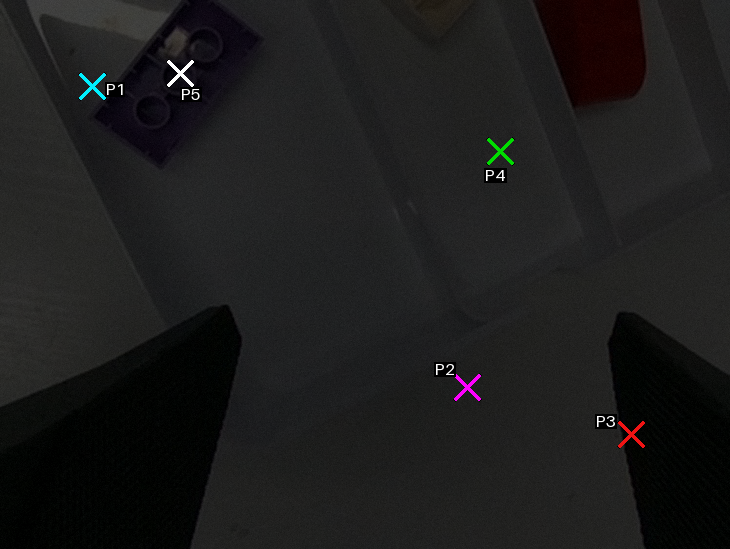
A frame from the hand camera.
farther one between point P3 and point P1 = point P1
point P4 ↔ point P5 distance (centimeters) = 14
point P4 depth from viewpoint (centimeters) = 34
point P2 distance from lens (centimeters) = 36
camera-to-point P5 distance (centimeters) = 29
